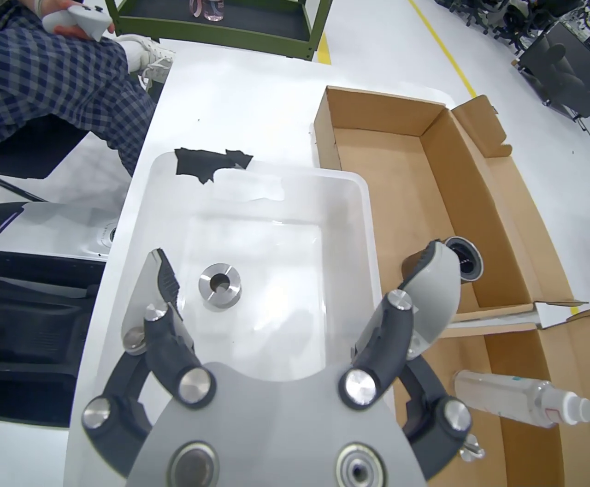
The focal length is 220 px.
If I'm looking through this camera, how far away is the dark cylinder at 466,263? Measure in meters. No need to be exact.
0.24 meters
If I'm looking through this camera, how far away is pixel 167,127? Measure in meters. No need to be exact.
0.33 meters
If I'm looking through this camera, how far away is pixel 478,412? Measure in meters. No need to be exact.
0.23 meters
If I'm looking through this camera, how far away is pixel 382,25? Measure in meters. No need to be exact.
1.97 meters
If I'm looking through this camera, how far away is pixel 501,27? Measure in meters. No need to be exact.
2.57 meters
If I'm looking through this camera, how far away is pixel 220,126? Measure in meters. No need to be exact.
0.34 meters
